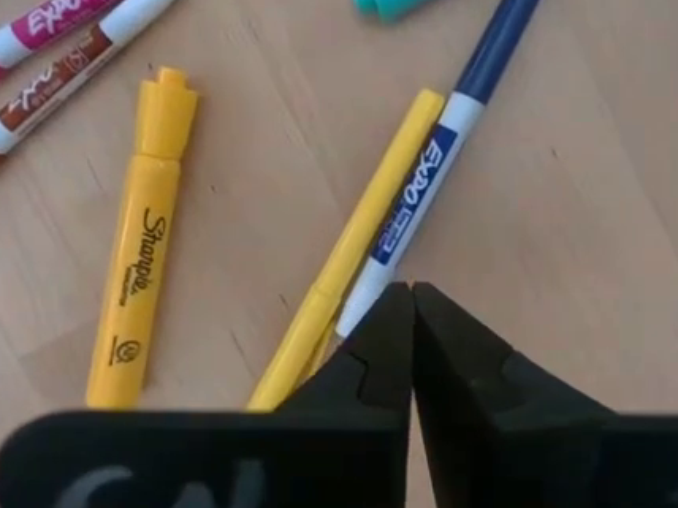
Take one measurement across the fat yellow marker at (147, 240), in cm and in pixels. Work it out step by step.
True size ≈ 1.6 cm
Edge pixels: (116, 235), (167, 244)
Apparent size = √((167 - 116)² + (244 - 235)²) = 52 px
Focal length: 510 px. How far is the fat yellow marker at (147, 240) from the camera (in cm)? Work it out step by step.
Depth = focal length × true size / apparent size = 510 × 1.6 / 52 = 15.7 cm
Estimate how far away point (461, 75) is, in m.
0.163
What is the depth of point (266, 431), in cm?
3.4
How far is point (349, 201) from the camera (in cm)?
17.7
